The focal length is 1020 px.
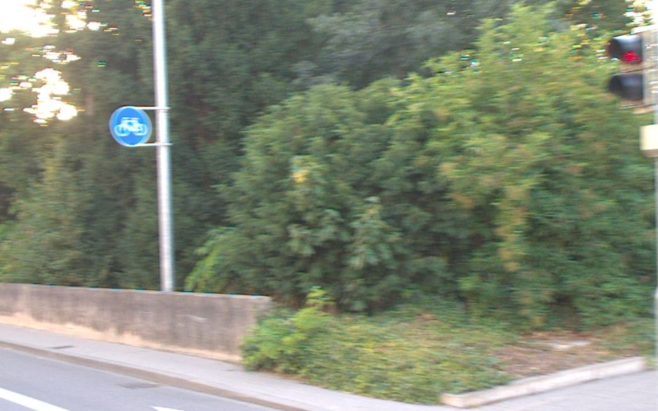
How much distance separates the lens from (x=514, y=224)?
483 inches

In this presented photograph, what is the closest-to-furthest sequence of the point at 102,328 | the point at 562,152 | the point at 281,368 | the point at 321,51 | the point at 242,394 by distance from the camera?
the point at 242,394, the point at 281,368, the point at 562,152, the point at 102,328, the point at 321,51

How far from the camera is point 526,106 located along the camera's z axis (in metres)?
13.1

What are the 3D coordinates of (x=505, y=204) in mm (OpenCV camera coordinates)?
(2131, -7, 12172)

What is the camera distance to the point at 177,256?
17906mm

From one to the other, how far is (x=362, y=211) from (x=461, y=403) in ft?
10.7

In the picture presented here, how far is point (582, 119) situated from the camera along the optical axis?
42.3 ft

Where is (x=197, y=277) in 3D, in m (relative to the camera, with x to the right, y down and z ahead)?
(-2.01, 1.05, 15.64)

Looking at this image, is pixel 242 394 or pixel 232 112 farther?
pixel 232 112

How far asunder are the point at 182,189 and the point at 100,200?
5614 mm

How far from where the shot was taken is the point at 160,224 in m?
17.4

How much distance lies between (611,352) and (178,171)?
29.5ft

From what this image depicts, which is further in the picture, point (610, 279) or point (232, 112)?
point (232, 112)

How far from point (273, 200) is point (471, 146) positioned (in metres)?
2.95

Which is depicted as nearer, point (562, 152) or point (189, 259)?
point (562, 152)

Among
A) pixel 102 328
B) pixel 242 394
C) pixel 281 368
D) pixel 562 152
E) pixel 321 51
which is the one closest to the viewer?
pixel 242 394

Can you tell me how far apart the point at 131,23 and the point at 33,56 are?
19.9 feet

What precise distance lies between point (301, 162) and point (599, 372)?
4.34 meters

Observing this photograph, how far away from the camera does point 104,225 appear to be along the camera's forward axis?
21.1 meters

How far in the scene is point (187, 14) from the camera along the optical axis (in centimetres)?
1775

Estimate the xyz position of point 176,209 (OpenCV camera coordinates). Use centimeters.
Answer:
(-258, 7, 1742)

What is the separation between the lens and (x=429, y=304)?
12.6m

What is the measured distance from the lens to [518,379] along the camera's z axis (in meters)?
10.5
